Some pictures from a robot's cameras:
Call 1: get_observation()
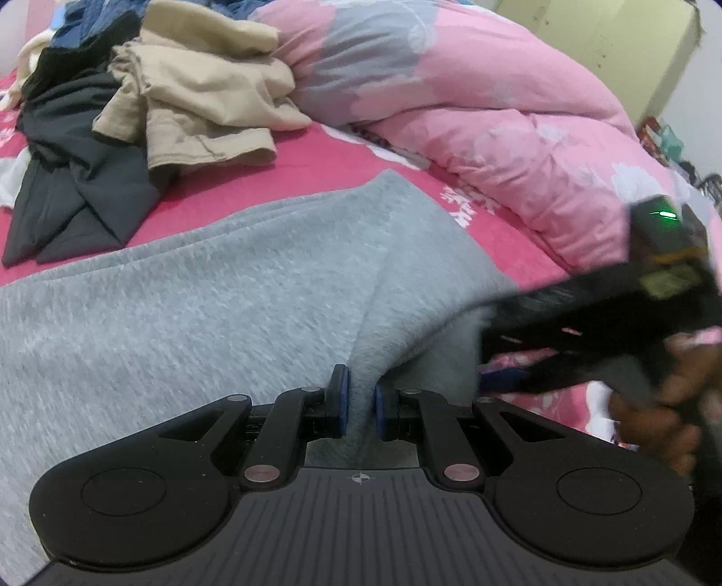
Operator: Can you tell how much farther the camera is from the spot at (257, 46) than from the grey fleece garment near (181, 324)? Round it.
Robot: 16 centimetres.
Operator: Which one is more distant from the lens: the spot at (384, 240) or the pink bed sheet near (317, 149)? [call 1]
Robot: The pink bed sheet near (317, 149).
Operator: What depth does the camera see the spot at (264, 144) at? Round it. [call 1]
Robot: 33 centimetres.
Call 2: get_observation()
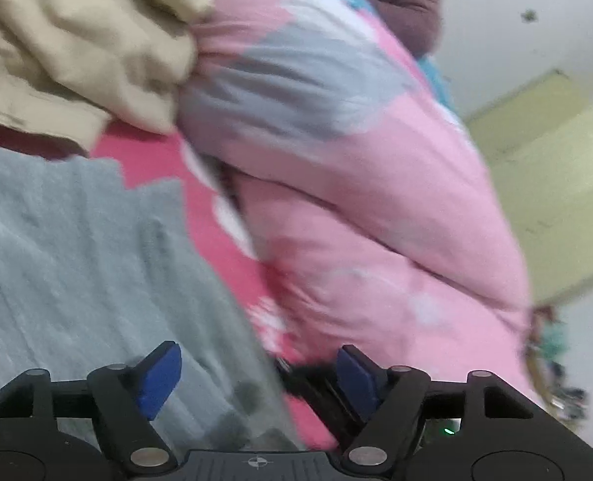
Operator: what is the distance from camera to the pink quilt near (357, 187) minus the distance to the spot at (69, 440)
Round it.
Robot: 31 centimetres.
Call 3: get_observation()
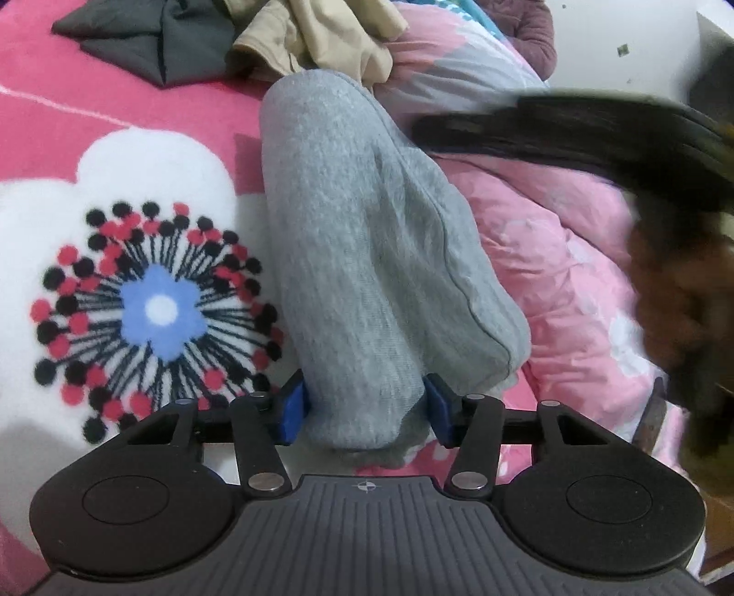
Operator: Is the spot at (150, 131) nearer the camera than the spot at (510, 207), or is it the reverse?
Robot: The spot at (150, 131).
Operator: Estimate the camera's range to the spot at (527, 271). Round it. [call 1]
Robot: 38 centimetres.
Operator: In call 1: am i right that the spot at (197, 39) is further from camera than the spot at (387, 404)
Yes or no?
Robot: Yes.
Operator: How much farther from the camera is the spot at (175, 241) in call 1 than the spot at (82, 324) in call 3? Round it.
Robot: 11 centimetres.
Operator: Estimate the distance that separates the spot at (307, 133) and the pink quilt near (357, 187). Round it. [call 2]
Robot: 7 centimetres.
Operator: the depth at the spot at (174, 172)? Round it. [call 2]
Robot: 37 centimetres.
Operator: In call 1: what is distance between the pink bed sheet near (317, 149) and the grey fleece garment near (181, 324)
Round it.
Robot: 32 centimetres.
